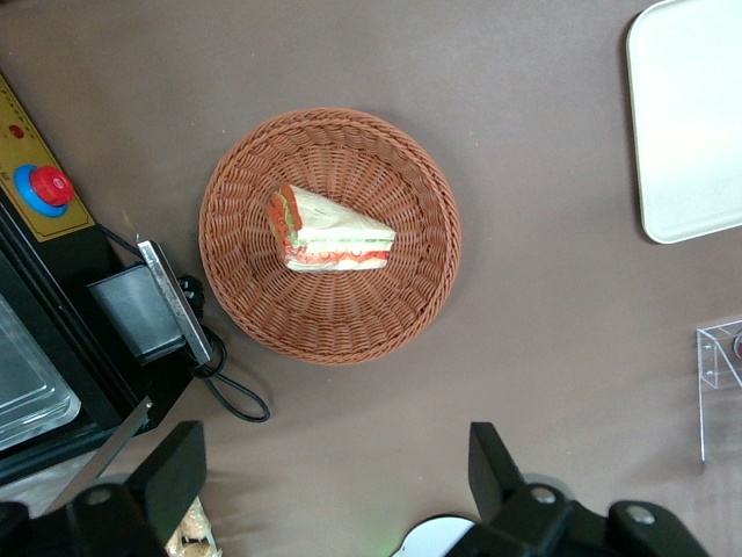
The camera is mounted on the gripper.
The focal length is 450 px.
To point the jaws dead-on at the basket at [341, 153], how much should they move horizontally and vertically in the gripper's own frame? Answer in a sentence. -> Go 2.3 cm left and 14.0 cm up.
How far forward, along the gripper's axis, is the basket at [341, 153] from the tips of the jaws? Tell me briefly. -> About 37.3 cm.
